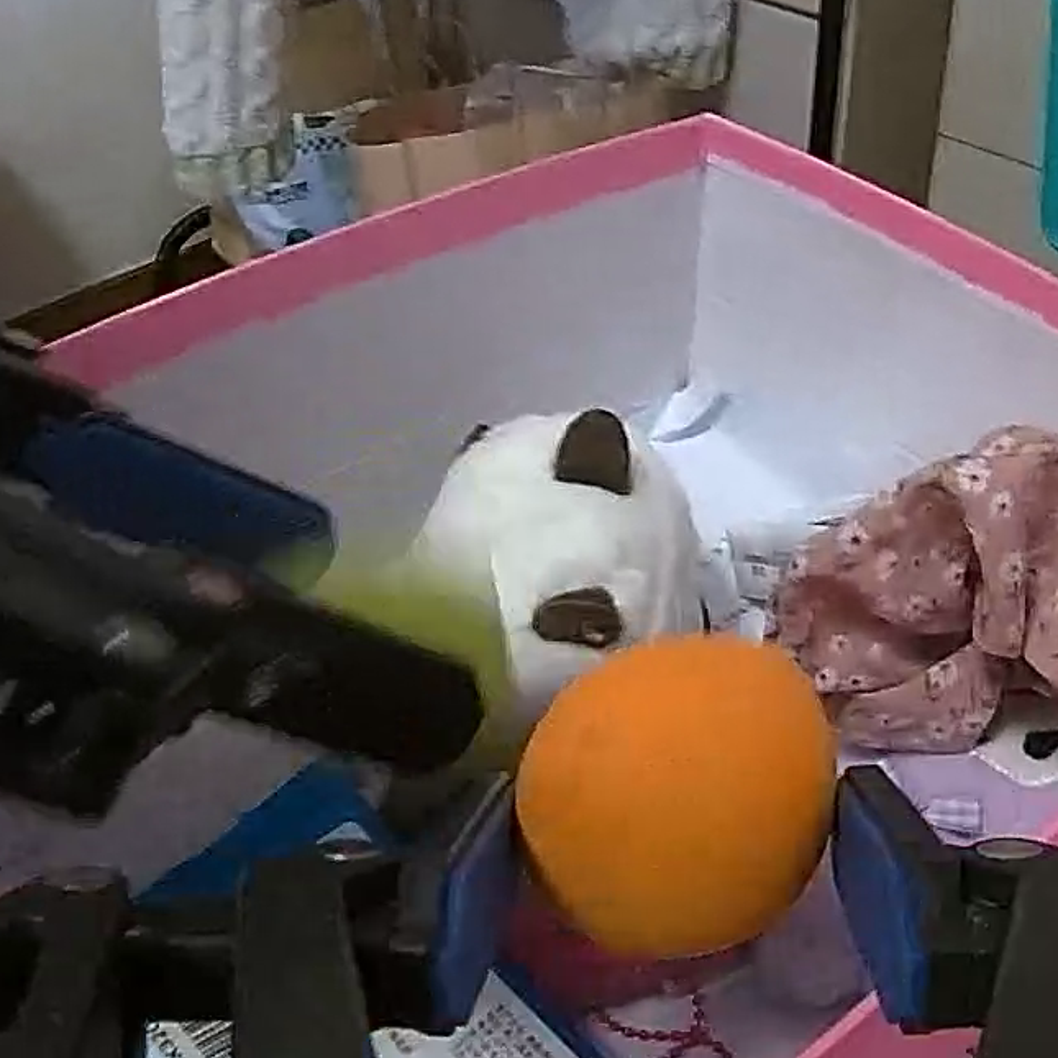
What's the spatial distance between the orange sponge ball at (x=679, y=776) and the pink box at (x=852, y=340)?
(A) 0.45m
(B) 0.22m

(B) 0.22m

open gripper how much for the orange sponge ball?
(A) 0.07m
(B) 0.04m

(B) 0.04m

